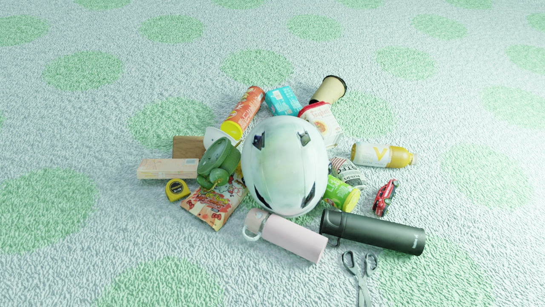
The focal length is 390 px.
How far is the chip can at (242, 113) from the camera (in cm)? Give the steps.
Edge pixels: (260, 88), (228, 135)
Real size parallel to the image plane ≈ 18.1 cm
Size in pixels = √((260 - 228)² + (135 - 88)²) = 57 px
Depth = focal length × real size / size in pixels = 390 × 18.1 / 57 = 123.8 cm
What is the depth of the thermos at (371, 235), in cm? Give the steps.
Edge pixels: (320, 220), (424, 243)
Real size parallel to the image plane ≈ 25.9 cm
Size in pixels = √((424 - 320)² + (243 - 220)²) = 107 px
Depth = focal length × real size / size in pixels = 390 × 25.9 / 107 = 94.4 cm
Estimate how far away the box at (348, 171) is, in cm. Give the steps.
Edge pixels: (329, 160), (366, 183)
Real size parallel to the image plane ≈ 12.2 cm
Size in pixels = √((366 - 329)² + (183 - 160)²) = 44 px
Depth = focal length × real size / size in pixels = 390 × 12.2 / 44 = 108.1 cm
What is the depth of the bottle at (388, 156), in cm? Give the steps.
Edge pixels: (351, 152), (417, 160)
Real size parallel to the image plane ≈ 19.5 cm
Size in pixels = √((417 - 351)² + (160 - 152)²) = 66 px
Depth = focal length × real size / size in pixels = 390 × 19.5 / 66 = 115.2 cm
